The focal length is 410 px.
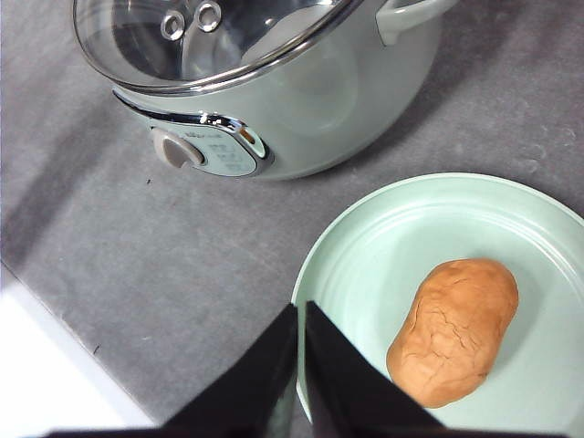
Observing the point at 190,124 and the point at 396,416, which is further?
the point at 190,124

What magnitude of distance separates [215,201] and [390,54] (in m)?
0.20

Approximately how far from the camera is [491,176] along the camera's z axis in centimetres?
26.5

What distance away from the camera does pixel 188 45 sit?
0.37 meters

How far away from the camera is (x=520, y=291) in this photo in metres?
0.26

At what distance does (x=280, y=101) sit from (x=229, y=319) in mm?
177

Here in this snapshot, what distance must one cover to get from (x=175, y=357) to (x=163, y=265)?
0.260 ft

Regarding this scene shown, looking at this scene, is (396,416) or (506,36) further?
(506,36)

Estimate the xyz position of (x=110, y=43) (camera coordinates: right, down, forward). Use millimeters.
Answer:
(-131, -121, 287)

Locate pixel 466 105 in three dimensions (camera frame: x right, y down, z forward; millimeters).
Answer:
(127, -86, 315)

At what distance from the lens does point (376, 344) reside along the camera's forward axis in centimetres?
27.7

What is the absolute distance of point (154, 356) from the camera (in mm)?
336

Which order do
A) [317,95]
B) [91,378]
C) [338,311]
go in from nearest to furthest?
[317,95]
[338,311]
[91,378]

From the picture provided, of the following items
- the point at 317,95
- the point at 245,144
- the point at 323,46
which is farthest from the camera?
the point at 245,144

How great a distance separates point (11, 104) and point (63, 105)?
101 millimetres

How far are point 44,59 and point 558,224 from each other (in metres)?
0.61

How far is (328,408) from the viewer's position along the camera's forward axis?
0.258ft

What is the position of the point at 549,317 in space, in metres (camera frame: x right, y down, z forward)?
(0.149, 0.059, 0.247)

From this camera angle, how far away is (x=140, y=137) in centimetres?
42.9

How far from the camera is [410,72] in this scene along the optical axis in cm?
27.0

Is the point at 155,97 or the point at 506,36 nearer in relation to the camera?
the point at 155,97

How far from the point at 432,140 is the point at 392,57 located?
9.0 centimetres

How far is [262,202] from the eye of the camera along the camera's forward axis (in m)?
0.35
